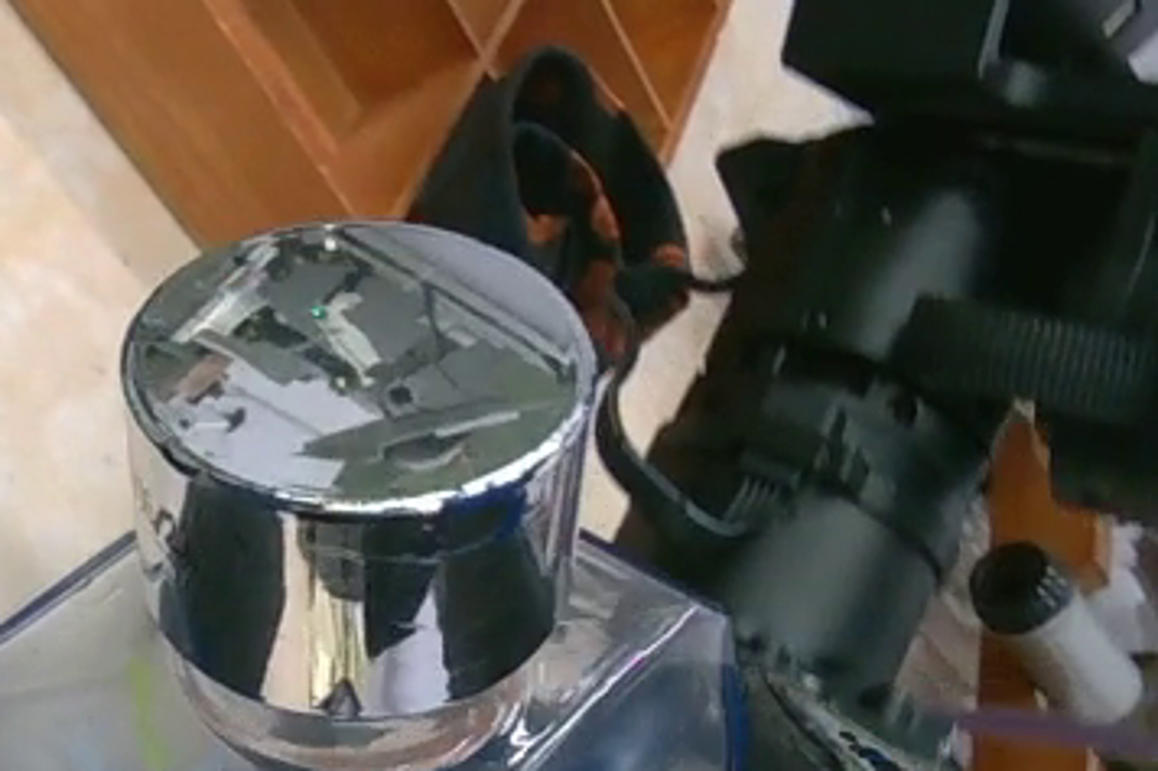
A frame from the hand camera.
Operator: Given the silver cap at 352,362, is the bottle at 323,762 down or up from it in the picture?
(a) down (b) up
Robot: a
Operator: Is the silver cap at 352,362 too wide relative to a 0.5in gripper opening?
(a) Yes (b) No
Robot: a
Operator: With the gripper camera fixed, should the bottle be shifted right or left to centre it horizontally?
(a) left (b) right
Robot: b
